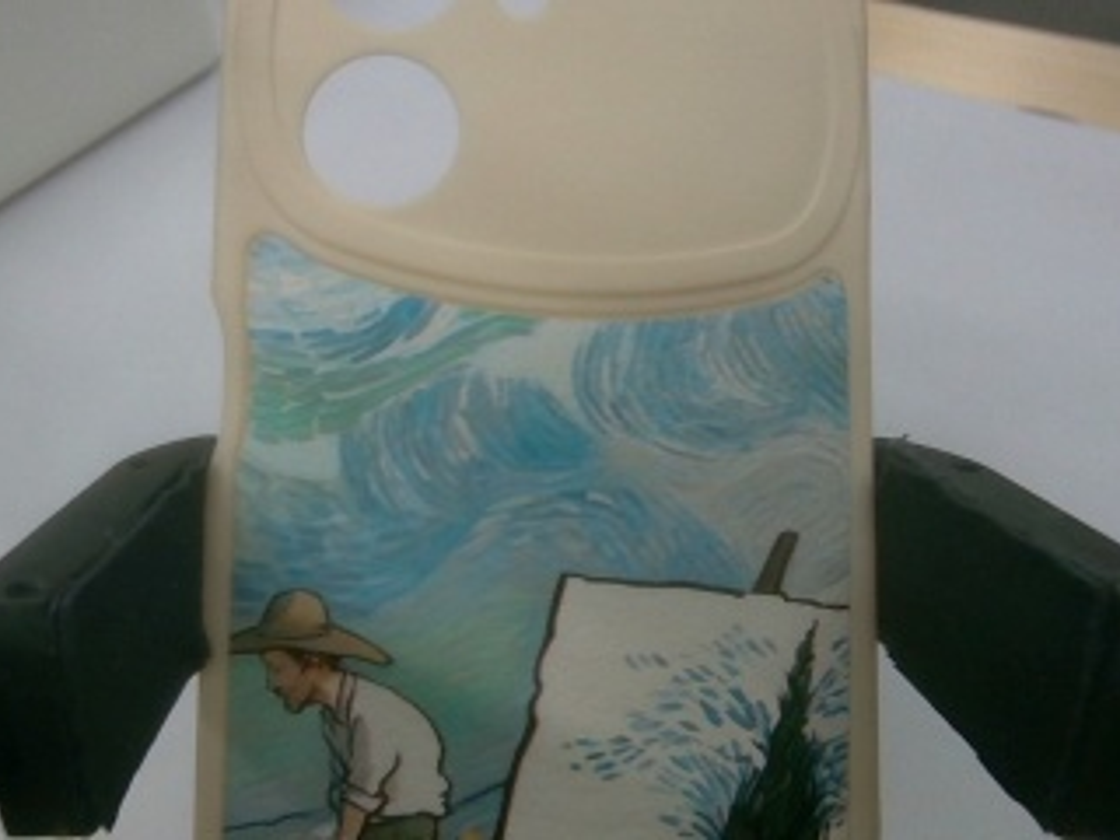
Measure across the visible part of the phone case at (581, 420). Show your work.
True span: about 6.6 cm
Opposite edges: (225, 420), (866, 420)
Apparent span = 866 - 225 = 641 px
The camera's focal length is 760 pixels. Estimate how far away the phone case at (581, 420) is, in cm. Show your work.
Distance from the camera = focal length * true span / apparent span = 760 * 6.6 / 641 = 7.8 cm
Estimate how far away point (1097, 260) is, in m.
0.232
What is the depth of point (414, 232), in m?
0.075
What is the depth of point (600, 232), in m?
0.076
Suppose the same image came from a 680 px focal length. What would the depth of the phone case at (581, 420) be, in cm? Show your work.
Distance from the camera = focal length * true span / apparent span = 680 * 6.6 / 641 = 7.0 cm
